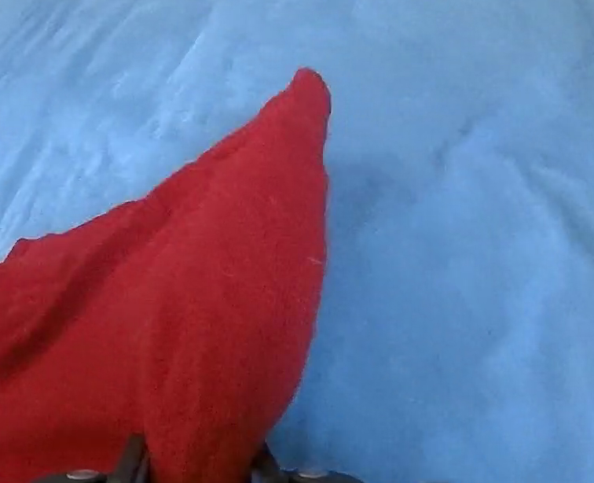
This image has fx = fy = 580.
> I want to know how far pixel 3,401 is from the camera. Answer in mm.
196 mm
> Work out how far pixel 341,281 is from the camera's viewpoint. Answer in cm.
23.7 cm
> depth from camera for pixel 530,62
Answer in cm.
30.0 cm
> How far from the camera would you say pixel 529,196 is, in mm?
238 mm
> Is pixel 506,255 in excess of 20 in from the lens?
Nope
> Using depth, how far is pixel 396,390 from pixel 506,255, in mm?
71 mm
